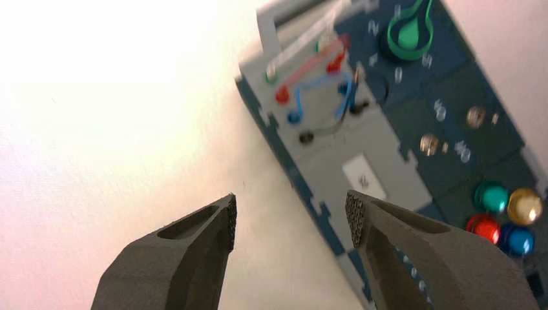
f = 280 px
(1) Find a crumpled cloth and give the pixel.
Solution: not found
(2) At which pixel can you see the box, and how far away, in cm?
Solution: column 337, row 148, 27.6 cm
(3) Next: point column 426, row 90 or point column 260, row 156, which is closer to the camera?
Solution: point column 426, row 90
